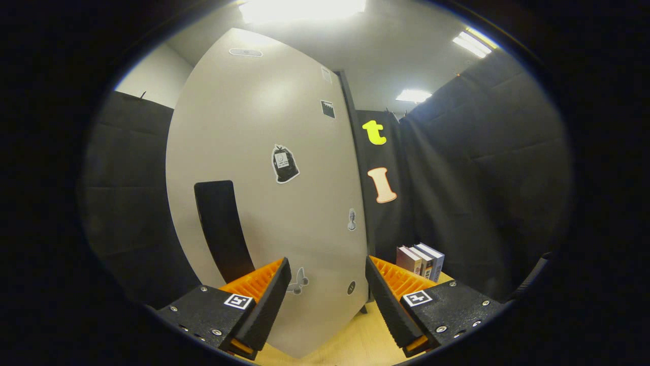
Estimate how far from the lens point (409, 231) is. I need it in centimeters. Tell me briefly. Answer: Roughly 121.1 cm from the viewpoint.
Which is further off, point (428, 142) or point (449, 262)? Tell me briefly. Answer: point (428, 142)
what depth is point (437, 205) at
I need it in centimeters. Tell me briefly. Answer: 101.6 cm or so.
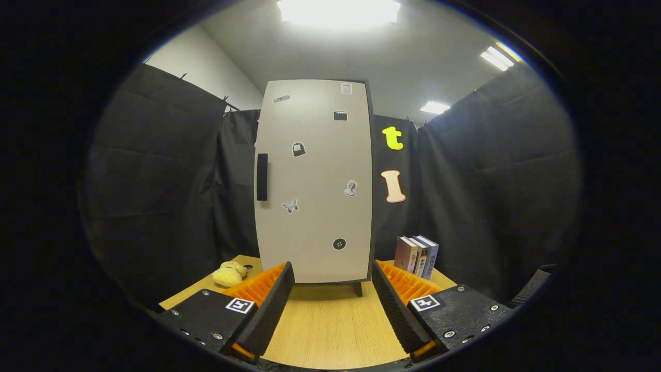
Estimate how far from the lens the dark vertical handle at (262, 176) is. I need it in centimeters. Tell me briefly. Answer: Roughly 40.1 cm from the viewpoint.
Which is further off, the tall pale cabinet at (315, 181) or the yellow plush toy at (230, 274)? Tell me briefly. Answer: the yellow plush toy
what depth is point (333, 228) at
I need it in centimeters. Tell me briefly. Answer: 44.1 cm or so.
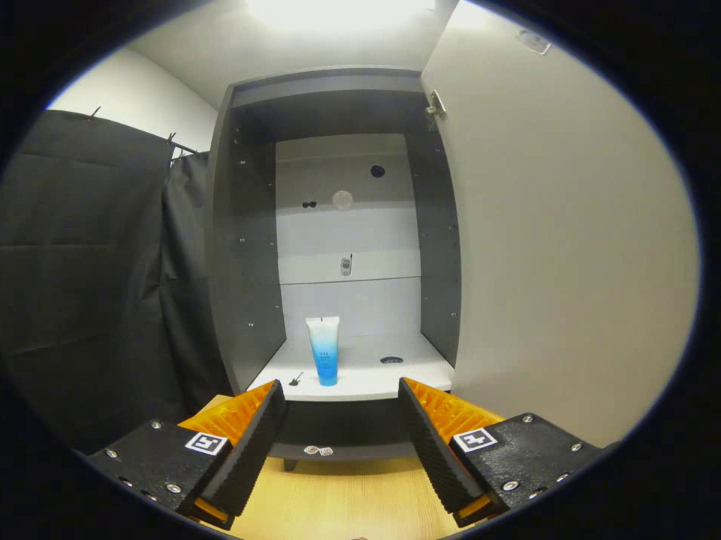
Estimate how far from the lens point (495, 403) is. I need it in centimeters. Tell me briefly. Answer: Roughly 21.3 cm from the viewpoint.
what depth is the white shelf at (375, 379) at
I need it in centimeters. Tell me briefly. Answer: 36.3 cm or so.
